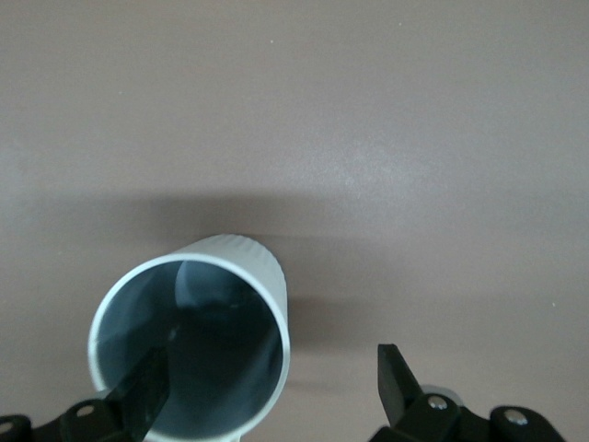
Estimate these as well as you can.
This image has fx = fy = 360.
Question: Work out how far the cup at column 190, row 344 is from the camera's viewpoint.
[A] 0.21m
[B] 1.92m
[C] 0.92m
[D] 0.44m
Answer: A

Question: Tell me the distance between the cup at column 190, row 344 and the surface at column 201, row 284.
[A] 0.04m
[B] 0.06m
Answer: A

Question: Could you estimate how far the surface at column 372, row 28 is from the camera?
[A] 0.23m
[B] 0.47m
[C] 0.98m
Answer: A

